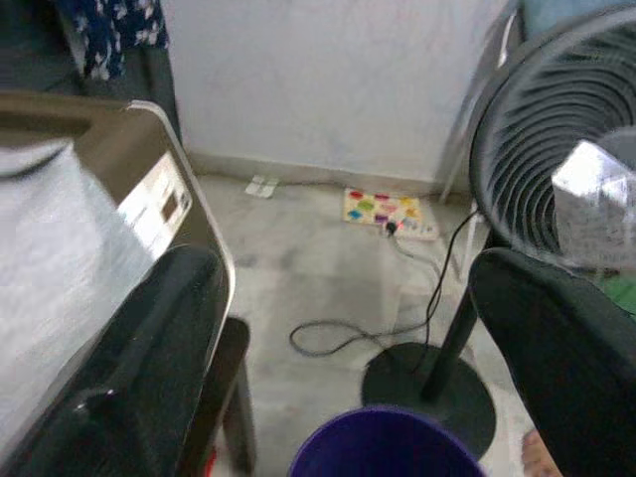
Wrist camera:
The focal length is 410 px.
### How much distance separates the camera from the surface at x=120, y=319 in inches? Roughly is fine. Answer in JSON.
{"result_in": 3}

### Which of the surface at x=458, y=316 or the surface at x=37, y=208 is the shorter distance from the camera? Answer in JSON.
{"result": "surface at x=37, y=208"}

### How far apart, point to point, are the surface at x=575, y=60 and the surface at x=107, y=230 in inches? Roughly is fine. Answer in JSON.
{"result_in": 16}

